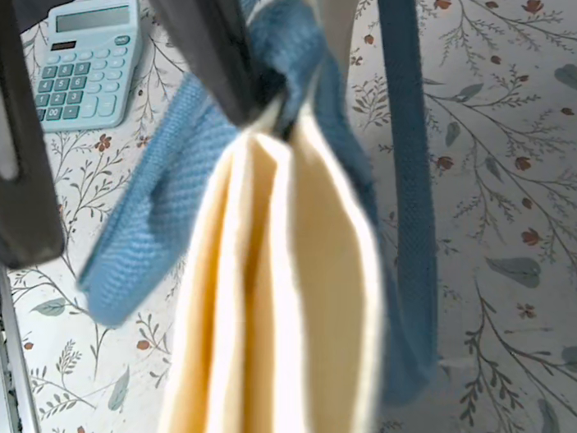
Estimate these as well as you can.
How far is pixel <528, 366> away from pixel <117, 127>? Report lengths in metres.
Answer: 0.397 m.
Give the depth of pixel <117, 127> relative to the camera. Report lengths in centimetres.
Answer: 54.0 cm.
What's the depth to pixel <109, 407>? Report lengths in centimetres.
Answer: 41.7 cm.
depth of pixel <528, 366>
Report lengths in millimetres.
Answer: 374 mm.
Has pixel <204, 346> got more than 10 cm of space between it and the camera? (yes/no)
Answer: No.
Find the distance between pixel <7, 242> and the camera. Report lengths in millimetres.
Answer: 91 mm.
